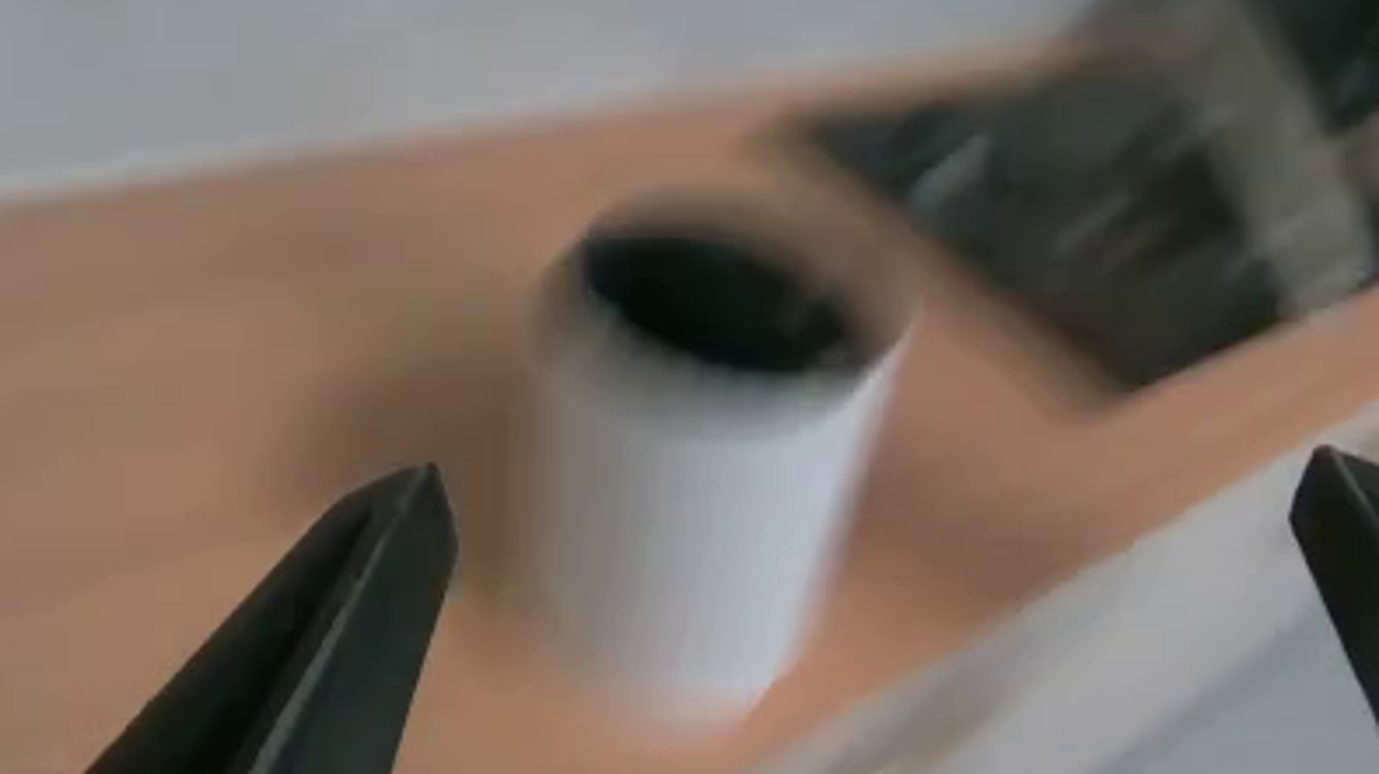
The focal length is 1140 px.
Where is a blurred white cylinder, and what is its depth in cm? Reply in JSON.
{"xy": [698, 460], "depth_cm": 42.7}
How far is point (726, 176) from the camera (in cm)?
95.1
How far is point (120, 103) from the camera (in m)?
0.747
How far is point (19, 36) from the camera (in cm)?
68.1
